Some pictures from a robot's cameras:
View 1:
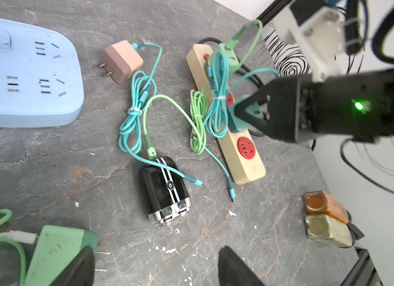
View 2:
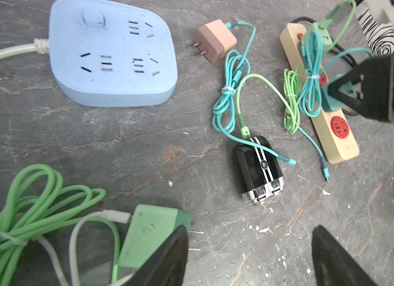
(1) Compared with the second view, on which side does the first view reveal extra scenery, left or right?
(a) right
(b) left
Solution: (a)
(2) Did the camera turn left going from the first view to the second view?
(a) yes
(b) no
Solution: (a)
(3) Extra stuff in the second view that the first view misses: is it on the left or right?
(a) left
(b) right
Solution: (a)
